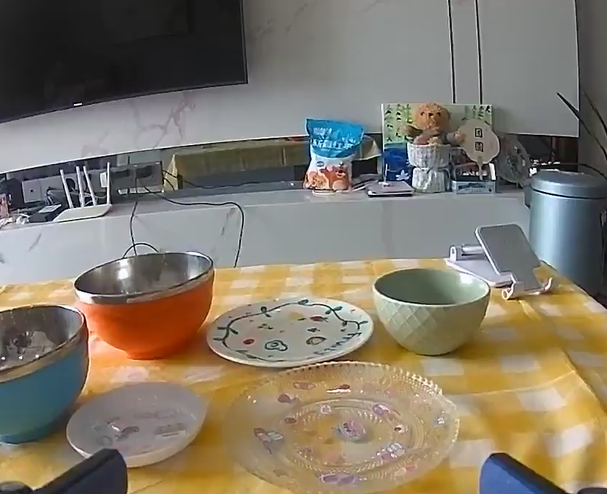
At what distance from the camera does the point at (242, 173) appear? (in metres) No need to be exact. Reply in plain English. Along the camera's viewing axis, the point at (242, 173) is 1.94 m out.
Which has more distance from the camera: the point at (210, 271) or the point at (297, 373)? Reply in plain English. In terms of distance to the camera, between the point at (297, 373) and the point at (210, 271) the larger belongs to the point at (210, 271).
Measure the straight-line distance from the point at (429, 434) to the point at (210, 271). (in metres) No need to be exact. Reply in plain English. The distance of the point at (429, 434) from the point at (210, 271) is about 0.23 m.
If you measured straight from the point at (297, 373) to the point at (75, 20) with a ruler, what would you get? (in metres) No need to be exact. Reply in plain English. A string stretched from the point at (297, 373) to the point at (75, 20) would measure 1.78 m.
Find the distance between the point at (75, 20) and the camera. (in metres) No need to be exact. Reply in plain English. The z-distance from the camera to the point at (75, 20) is 1.70 m.
For the point at (438, 130) and the point at (197, 467), which is farther from the camera? Reply in plain English. Comparing the point at (438, 130) with the point at (197, 467), the object at greater depth is the point at (438, 130).
Give me the depth of the point at (429, 434). (in metres) No need to be exact. Reply in plain English. The camera is separated from the point at (429, 434) by 0.32 m.
What distance is there between the point at (242, 173) and the point at (197, 467)? (in metres) No need to be exact. Reply in plain English. distance from the point at (242, 173) to the point at (197, 467) is roughly 1.69 m
